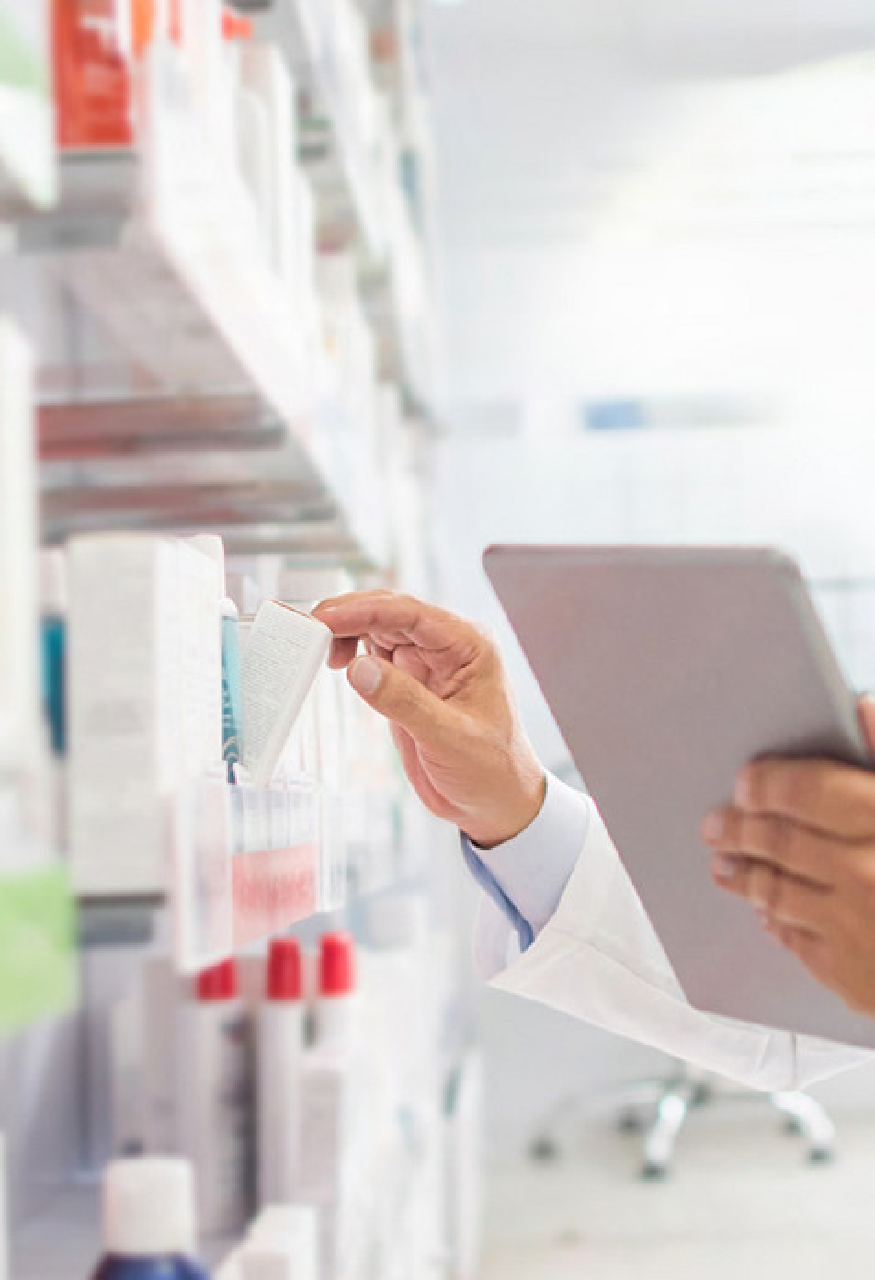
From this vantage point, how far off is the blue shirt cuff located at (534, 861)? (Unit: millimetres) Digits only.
1314

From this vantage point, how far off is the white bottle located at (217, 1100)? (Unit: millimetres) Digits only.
1432

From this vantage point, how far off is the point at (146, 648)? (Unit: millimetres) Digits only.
858

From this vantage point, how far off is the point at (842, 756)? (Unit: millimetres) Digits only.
915

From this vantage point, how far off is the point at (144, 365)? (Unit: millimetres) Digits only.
1082

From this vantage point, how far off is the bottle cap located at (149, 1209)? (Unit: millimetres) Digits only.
994

